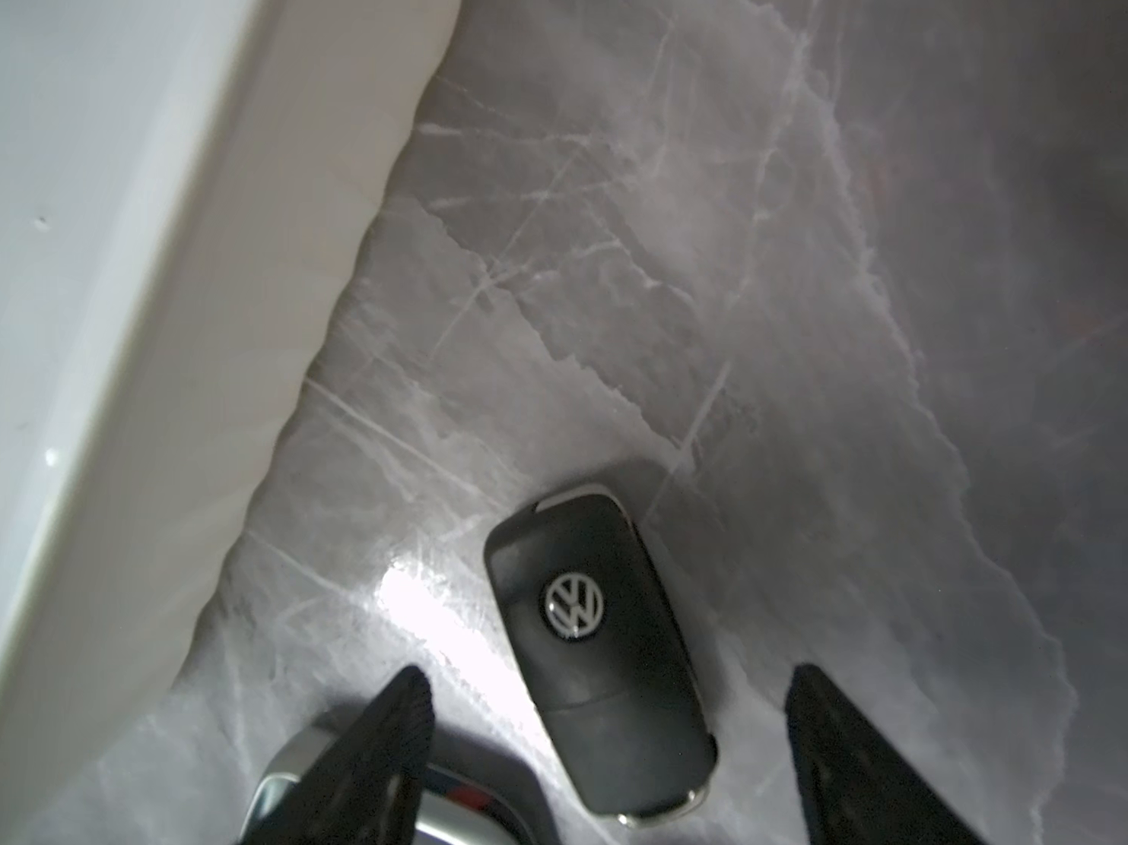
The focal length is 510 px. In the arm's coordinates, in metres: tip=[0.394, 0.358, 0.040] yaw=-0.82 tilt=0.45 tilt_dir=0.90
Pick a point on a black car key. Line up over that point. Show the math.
Black car key: pixel (598, 638)
Where the gripper would land: (592, 673)
Error right in the picture: about 0.001 m
Error up in the picture: about 0.007 m
Picture right, in the arm's axes = (cos(yaw), sin(yaw)) = (cos(-0.82), sin(-0.82)) = (0.682, -0.731)
Picture up, in the arm's axes = (-sin(yaw), cos(yaw)) = (0.731, 0.682)
Move = error right * picture right + error up * picture up = 0.001 * (0.682, -0.731) + 0.007 * (0.731, 0.682) = (0.006, 0.004) m
Goal = tip + move = (0.394, 0.358) + (0.006, 0.004) = (0.400, 0.362) m
Length of the move = sqrt(0.006^2 + 0.004^2) = 0.007 m
Lined up already (within 0.02 m)? 0.007 < 0.02, so yes
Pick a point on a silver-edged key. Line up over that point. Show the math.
Silver-edged key: pixel (471, 828)
Where the gripper would land: (592, 673)
Error right in the picture: about -0.028 m
Error up in the picture: about -0.039 m
Picture right, in the arm's axes = (cos(yaw), sin(yaw)) = (cos(-0.82), sin(-0.82)) = (0.682, -0.731)
Picture up, in the arm's axes = (-sin(yaw), cos(yaw)) = (0.731, 0.682)
Move = error right * picture right + error up * picture up = -0.028 * (0.682, -0.731) + (-0.039) * (0.731, 0.682) = (-0.048, -0.006) m
Goal = tip + move = (0.394, 0.358) + (-0.048, -0.006) = (0.346, 0.352) m
Length of the move = sqrt((-0.048)^2 + (-0.006)^2) = 0.048 m
Lined up already (within 0.02 m)? 0.048 >= 0.02, so no
